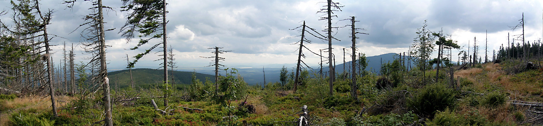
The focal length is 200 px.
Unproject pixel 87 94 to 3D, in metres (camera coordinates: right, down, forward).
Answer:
(-9.99, 1.73, 10.65)

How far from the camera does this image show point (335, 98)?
1388 cm

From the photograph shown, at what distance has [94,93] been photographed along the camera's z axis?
36.9ft

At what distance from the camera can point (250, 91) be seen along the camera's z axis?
21.2m

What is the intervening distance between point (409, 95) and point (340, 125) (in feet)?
16.7

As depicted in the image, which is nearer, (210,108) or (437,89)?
(437,89)

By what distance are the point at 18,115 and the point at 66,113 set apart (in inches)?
66.6

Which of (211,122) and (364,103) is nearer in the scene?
(211,122)

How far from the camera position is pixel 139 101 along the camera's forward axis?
562 inches

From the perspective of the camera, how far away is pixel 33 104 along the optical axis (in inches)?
492

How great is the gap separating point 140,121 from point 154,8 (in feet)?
25.0

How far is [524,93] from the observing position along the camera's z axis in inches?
490

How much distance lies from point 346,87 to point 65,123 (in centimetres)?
1884

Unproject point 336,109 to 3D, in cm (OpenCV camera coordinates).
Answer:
(400, 288, 1212)

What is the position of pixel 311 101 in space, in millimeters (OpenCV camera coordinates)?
(2994, 2906, 14586)

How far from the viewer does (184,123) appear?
31.1 ft

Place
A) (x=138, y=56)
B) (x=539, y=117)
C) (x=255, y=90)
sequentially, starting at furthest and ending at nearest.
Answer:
(x=255, y=90)
(x=138, y=56)
(x=539, y=117)

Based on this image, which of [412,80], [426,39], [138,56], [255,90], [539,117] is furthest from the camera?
[255,90]

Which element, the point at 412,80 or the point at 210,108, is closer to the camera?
the point at 210,108

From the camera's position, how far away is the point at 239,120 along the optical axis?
9.27 m

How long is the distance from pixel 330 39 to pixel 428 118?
8.14m

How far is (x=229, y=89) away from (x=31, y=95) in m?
17.6

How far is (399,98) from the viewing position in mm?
9875
